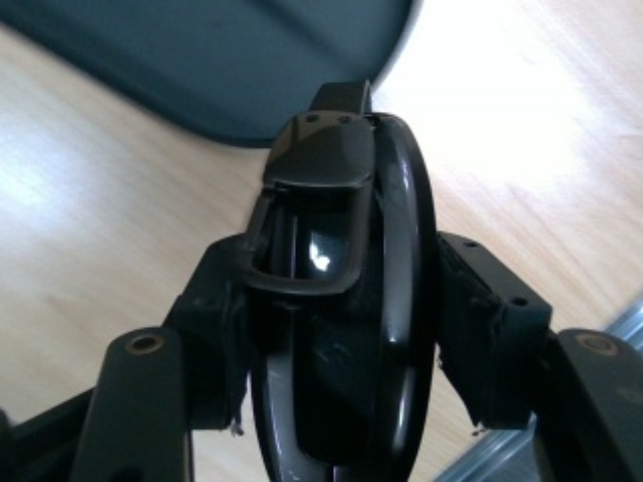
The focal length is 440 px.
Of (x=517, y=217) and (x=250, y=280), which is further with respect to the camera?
(x=517, y=217)

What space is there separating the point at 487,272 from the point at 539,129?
19.6 cm

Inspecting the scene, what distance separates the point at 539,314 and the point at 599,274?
244 millimetres

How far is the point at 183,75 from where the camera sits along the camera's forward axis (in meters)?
0.229

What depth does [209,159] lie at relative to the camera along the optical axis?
24.2 centimetres

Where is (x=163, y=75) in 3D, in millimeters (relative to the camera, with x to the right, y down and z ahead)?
(-84, -88, 228)

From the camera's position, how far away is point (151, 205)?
0.249 m

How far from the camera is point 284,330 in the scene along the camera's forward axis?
0.286ft

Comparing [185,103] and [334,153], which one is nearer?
[334,153]

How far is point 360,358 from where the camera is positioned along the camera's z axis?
8.8 centimetres

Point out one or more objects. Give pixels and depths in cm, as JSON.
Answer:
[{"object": "black clip", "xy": [350, 302], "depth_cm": 8.6}, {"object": "tray", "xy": [209, 61], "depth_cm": 22.7}]

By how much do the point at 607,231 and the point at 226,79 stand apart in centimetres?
23.8

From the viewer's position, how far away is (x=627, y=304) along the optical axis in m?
0.282

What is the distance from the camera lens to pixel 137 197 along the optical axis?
0.811 feet

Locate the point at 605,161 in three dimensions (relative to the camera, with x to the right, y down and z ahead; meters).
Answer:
(0.160, -0.045, 0.252)

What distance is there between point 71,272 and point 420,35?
24.2cm

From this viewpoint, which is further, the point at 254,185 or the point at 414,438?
the point at 254,185

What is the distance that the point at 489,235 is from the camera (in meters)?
0.263
